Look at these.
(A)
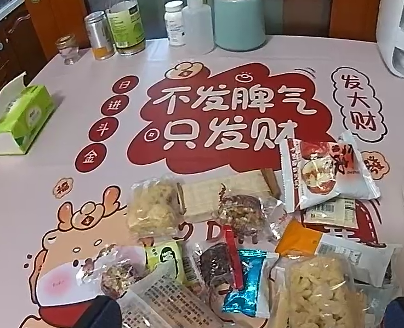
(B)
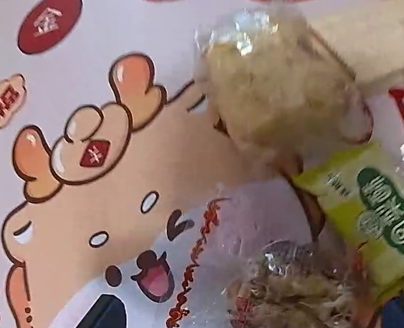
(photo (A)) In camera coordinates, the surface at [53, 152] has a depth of 0.54 metres.
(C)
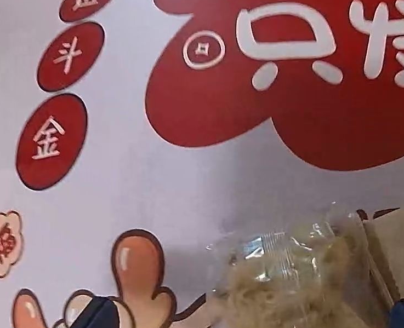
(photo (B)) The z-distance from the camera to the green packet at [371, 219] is 0.13 metres.
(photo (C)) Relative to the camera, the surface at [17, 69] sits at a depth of 0.22 metres.
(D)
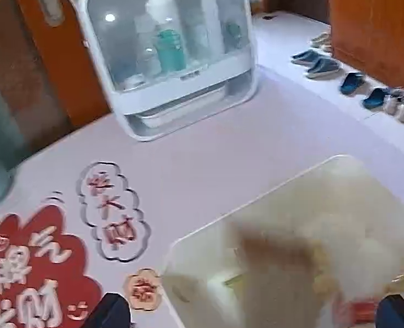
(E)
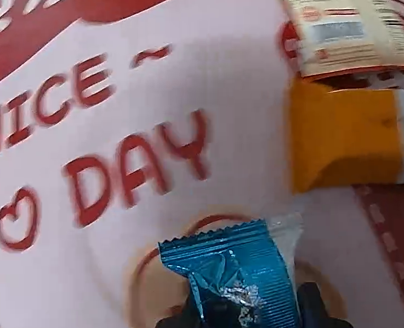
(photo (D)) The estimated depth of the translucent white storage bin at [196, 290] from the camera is 0.33 metres.
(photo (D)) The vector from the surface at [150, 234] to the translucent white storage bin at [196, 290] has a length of 0.11 metres.
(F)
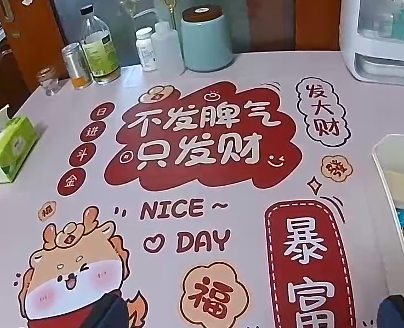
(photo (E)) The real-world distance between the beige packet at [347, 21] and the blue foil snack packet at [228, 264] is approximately 0.12 metres.
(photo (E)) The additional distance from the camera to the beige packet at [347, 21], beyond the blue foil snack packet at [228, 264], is 0.04 metres.
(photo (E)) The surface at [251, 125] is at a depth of 0.14 metres.
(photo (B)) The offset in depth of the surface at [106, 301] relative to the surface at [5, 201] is -0.06 metres.
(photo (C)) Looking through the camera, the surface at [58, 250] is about 0.16 metres away.
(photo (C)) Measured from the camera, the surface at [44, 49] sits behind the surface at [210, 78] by 0.04 metres.
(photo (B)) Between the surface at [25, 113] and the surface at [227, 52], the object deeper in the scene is the surface at [25, 113].
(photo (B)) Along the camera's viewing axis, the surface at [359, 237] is 0.13 metres out.
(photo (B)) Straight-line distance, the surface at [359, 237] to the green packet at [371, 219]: 0.01 metres.
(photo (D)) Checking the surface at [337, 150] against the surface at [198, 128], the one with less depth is the surface at [337, 150].
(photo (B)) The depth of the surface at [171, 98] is 0.18 metres.
